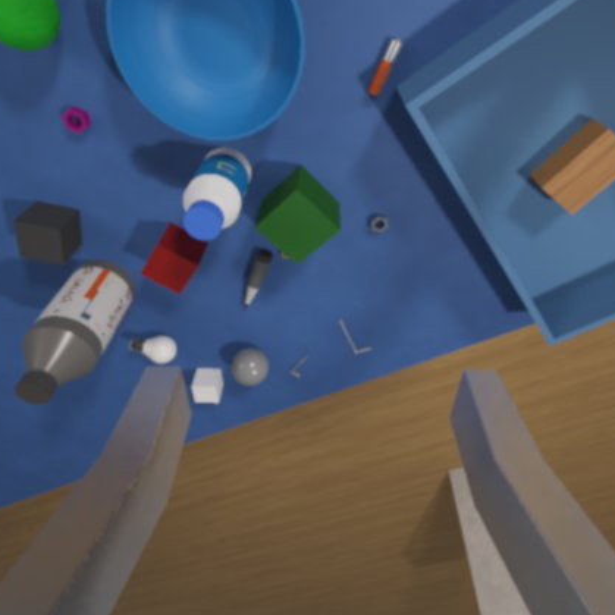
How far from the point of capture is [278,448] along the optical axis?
221.8cm

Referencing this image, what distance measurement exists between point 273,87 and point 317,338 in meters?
0.310

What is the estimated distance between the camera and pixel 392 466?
2.278 metres

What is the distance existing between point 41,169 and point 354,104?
0.313 m

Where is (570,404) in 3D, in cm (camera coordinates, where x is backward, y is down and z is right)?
(-192.9, 41.0, 112.1)

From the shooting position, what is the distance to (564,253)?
0.476 m

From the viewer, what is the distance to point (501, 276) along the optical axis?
50.3 centimetres

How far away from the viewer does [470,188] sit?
433mm

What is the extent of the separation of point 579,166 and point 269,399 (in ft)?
1.566

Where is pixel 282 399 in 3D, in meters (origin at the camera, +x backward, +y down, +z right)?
(-0.658, 0.131, -0.036)

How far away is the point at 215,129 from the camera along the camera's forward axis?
374 millimetres

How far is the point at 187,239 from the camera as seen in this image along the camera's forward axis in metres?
0.473

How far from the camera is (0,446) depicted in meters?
0.762
